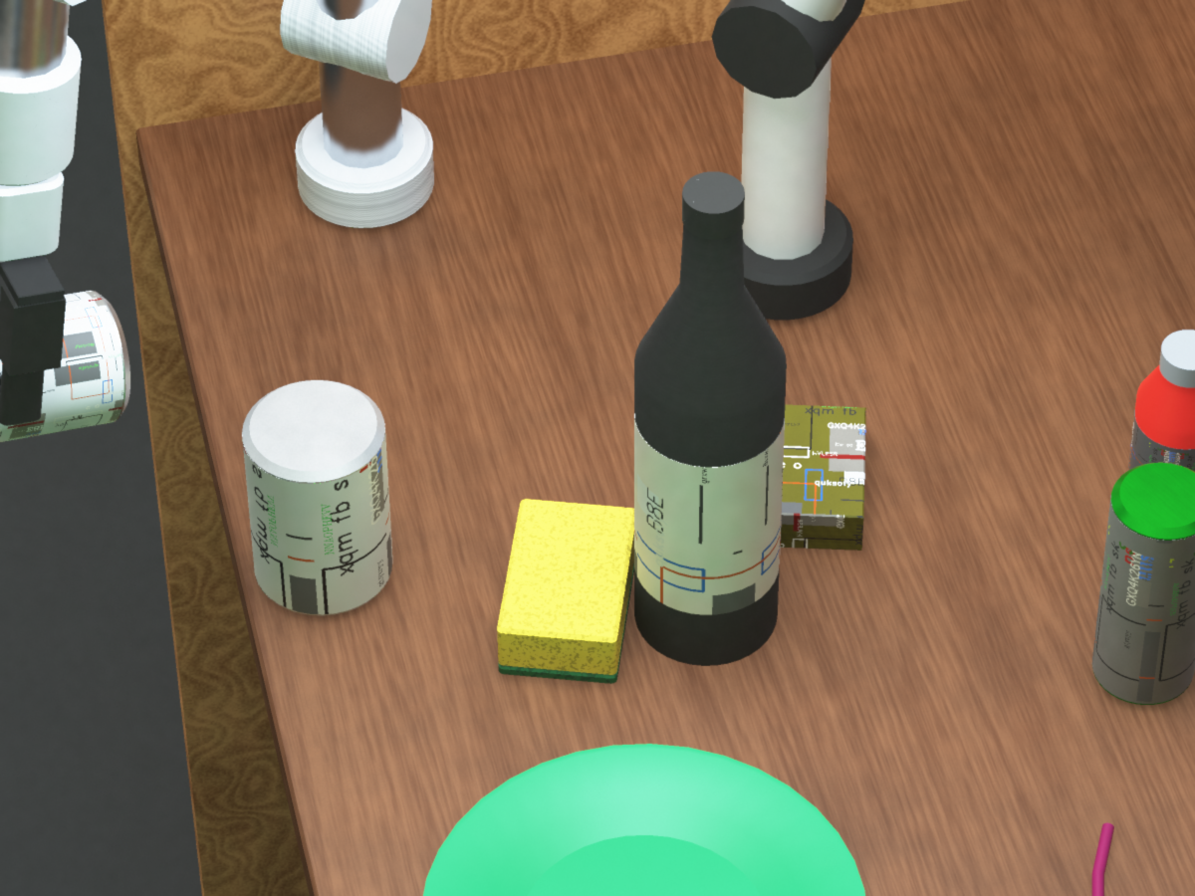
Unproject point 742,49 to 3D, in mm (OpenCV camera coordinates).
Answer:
(78, -214, 2349)

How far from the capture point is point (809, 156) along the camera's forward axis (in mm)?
2411

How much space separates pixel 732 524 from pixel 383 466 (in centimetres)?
19.0

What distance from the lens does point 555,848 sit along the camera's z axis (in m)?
2.204

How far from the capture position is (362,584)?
2312 mm

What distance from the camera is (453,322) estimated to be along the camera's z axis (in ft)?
8.131

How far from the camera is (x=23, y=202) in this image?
2049mm

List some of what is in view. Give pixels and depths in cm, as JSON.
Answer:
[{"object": "sponge", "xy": [567, 591], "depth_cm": 228.6}]

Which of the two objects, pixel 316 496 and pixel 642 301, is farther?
pixel 642 301

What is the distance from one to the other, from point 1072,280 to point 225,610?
0.689 metres

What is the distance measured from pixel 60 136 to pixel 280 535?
0.319 metres

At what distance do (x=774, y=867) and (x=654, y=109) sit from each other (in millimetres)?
585

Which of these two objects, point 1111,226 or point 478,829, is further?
point 1111,226

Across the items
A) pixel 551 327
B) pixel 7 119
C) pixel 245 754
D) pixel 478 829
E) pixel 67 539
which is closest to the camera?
pixel 7 119

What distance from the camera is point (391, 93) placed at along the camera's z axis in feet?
8.161

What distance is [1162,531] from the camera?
218.1 centimetres

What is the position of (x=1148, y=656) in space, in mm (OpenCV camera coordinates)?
(282, 107, 2244)

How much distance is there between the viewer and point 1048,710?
7.462 ft
